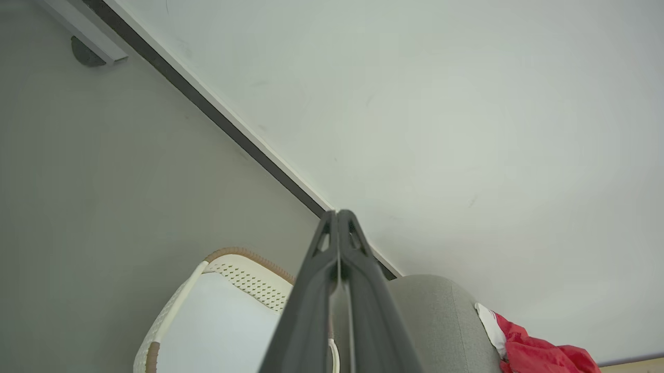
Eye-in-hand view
<question>I want to know how far pixel (259,70) is from the camera.</question>
<answer>24.3 in</answer>
<question>I want to know how far pixel (451,170) is from the camera.</question>
<answer>27.7 in</answer>
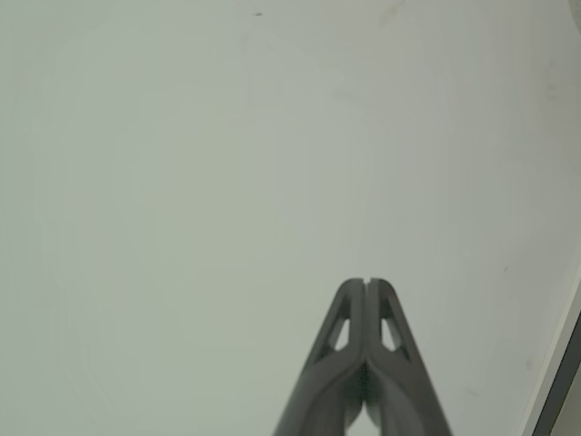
<question>I want to know how far pixel (525,293) is from the camera.</question>
<answer>27.5 in</answer>
<question>I want to know how far pixel (218,121) is from the camera.</question>
<answer>25.3 in</answer>
